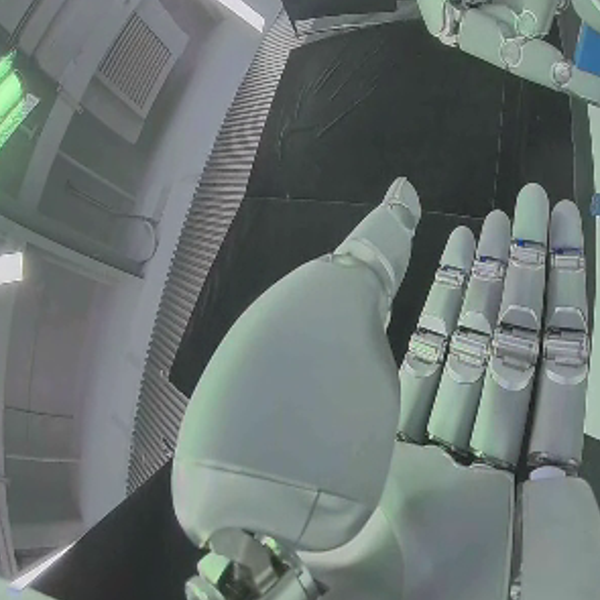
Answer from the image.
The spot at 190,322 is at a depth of 122.8 cm.
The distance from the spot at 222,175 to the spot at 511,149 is 135.2 cm.
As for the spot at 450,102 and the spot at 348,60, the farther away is the spot at 348,60.
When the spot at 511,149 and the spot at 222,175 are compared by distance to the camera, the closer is the spot at 511,149.
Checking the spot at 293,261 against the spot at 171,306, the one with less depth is the spot at 293,261.
